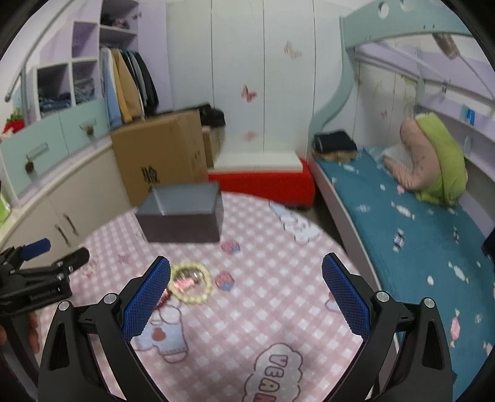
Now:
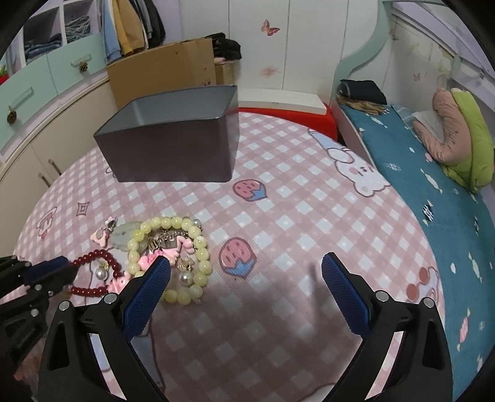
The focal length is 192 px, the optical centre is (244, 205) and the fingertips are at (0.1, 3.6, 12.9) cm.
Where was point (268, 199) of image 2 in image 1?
[240, 251]
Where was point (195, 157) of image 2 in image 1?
[199, 230]
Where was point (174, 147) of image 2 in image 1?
[187, 226]
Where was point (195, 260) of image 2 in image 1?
[203, 283]
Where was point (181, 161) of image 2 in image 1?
[191, 232]
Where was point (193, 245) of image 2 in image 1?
[202, 276]
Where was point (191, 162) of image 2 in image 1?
[197, 233]
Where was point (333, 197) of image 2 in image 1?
[279, 246]
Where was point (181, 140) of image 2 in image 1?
[191, 222]
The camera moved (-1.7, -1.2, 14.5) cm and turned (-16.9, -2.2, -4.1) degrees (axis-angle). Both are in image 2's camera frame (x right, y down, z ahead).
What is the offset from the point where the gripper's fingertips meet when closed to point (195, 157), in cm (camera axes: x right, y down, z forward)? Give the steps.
Match in image 1: (199, 230)
Lens distortion: too large to triangulate
Depth by eye ≈ 16.4 cm
Right of the camera ≈ -4.4 cm
Down from the camera ≈ -4.4 cm
Offset = (right, down, depth) - fingertips = (-4.4, -4.4, 16.4) - (0.1, 3.6, 12.9) = (-4.5, -8.0, 3.5) cm
Is that point where the fingertips would close? no
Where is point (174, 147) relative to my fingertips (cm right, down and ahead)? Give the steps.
Match in image 1: (187, 226)
Lens distortion: too large to triangulate
Depth by eye ≈ 15.5 cm
Right of the camera ≈ -6.1 cm
Down from the camera ≈ -5.1 cm
Offset = (right, down, depth) - fingertips = (-6.1, -5.1, 15.5) - (0.1, 3.6, 12.9) = (-6.2, -8.7, 2.6) cm
Is that point where the fingertips would close? no
